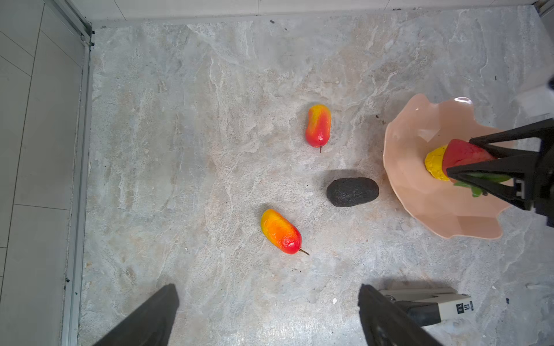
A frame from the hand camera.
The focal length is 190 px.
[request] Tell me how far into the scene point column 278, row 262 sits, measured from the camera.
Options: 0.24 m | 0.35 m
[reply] 0.35 m
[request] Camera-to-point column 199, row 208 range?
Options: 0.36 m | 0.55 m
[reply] 0.36 m
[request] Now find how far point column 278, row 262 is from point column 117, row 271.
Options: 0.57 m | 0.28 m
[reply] 0.28 m
